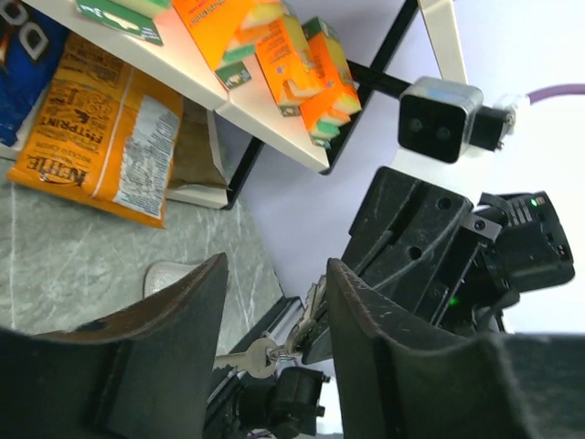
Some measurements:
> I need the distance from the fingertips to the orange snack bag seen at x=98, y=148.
around 33.9 cm
